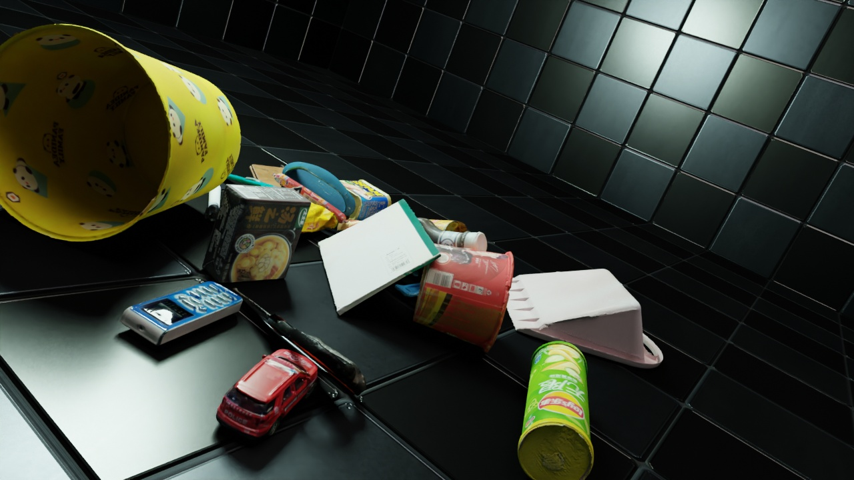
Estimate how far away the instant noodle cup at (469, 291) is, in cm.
82.2
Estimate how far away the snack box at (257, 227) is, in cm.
76.5
